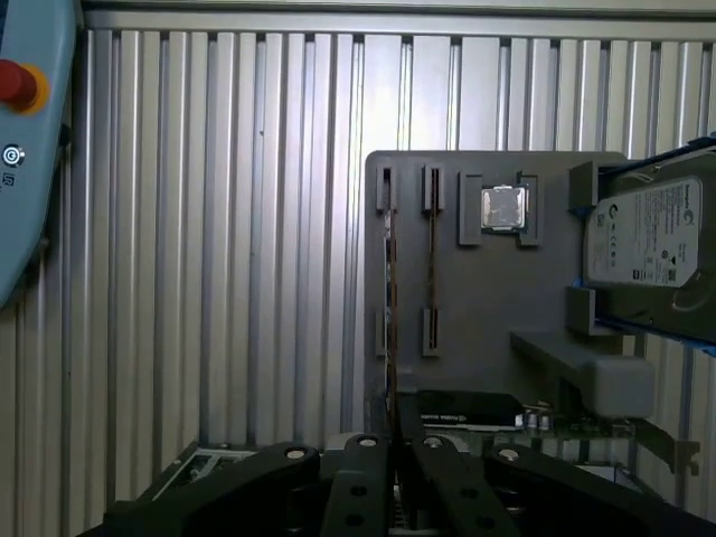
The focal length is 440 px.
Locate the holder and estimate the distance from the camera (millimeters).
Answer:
(492, 314), 350 millimeters

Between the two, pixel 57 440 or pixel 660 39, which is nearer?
pixel 660 39

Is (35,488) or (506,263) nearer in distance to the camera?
(506,263)

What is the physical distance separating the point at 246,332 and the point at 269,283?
0.146 ft

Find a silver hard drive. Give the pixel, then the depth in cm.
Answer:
(651, 237), 26.3 cm

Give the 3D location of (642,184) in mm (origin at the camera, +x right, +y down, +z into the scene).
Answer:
(175, -55, 270)

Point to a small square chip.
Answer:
[503,208]

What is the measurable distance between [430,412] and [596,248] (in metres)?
0.171

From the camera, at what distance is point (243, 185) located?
35.6 cm

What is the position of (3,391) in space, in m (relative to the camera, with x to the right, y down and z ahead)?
(-0.300, 0.100, 0.369)

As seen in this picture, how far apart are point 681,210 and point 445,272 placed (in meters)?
0.158

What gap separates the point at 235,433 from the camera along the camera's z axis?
364mm

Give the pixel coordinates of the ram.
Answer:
[391,291]

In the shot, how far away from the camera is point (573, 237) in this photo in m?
0.345

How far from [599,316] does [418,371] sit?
0.457 ft

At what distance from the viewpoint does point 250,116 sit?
0.354 m

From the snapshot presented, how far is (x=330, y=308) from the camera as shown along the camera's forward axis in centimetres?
35.8

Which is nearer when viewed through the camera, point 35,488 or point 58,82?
point 58,82

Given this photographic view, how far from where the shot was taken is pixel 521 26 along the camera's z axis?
34.7 cm

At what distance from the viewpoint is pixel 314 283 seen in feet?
1.174

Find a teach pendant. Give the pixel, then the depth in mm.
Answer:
(22, 147), 322 mm

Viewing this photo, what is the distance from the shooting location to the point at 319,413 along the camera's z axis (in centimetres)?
36.2
